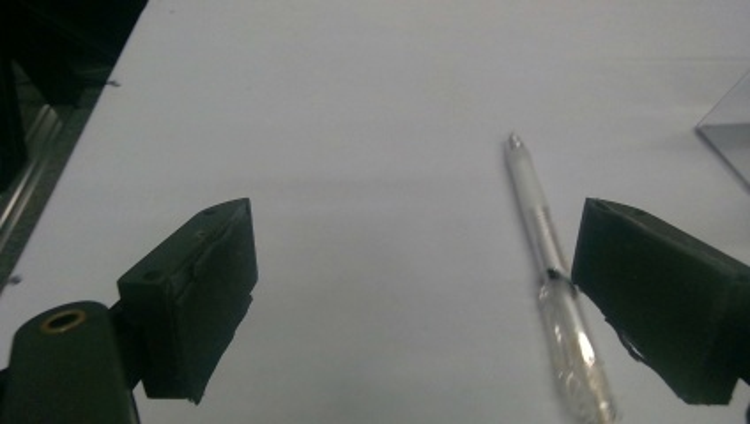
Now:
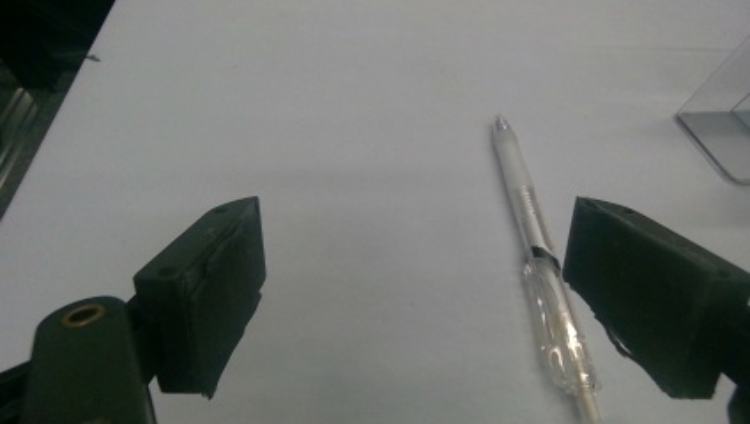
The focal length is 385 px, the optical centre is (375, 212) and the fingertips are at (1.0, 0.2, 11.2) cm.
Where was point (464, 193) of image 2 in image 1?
[476, 212]
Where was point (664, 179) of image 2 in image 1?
[685, 195]
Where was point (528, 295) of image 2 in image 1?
[544, 319]
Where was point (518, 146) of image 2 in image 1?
[532, 163]
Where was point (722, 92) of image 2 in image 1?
[745, 104]
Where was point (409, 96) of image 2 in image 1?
[419, 111]
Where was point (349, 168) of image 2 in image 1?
[357, 183]
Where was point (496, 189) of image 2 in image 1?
[509, 208]
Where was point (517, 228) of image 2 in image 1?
[532, 249]
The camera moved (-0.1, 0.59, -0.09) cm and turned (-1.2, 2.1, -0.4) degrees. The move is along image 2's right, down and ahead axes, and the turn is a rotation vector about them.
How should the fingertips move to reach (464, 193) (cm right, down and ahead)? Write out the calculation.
In image 1: (476, 212)
Lens distortion: small
Corrected for the turn = (476, 212) rotated by (1.2, -2.1, 0.4) degrees = (461, 205)
Parallax in y = 205 - 193 = 12 px
Pixels from centre = 205 - 212 = -7 px
Depth = (focal length * move down - pixels from centre * move ahead) / parallax = (385 * 0.59 - (-7) * (-0.09)) / 12 = (227.15 - 0.63) / 12 = 226.52 / 12 = 18.9 cm
Right of the camera = (x - centre x) * depth / focal length = (464 - 375) * 18.9 / 385 = 4.4 cm
Down from the camera = (y - centre y) * depth / focal length = (193 - 212) * 18.9 / 385 = -0.9 cm
Offset = (right, down, depth) - fingertips = (4.4, -0.9, 18.9) - (1.0, 0.2, 11.2) = (3.4, -1.1, 7.7) cm
Would closing now pinch that exact spot? no
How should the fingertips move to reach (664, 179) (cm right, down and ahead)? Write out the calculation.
In image 1: (685, 195)
Lens distortion: small
Corrected for the turn = (685, 195) rotated by (1.2, -2.1, 0.4) degrees = (663, 190)
Parallax in y = 190 - 179 = 11 px
Pixels from centre = 190 - 212 = -22 px
Depth = (focal length * move down - pixels from centre * move ahead) / parallax = (385 * 0.59 - (-22) * (-0.09)) / 11 = (227.15 - 1.98) / 11 = 225.17 / 11 = 20.5 cm
Right of the camera: about 15.6 cm
Down from the camera: about -1.8 cm
Offset = (right, down, depth) - fingertips = (15.6, -1.8, 20.5) - (1.0, 0.2, 11.2) = (14.6, -2.0, 9.3) cm
Would closing now pinch that exact spot? no
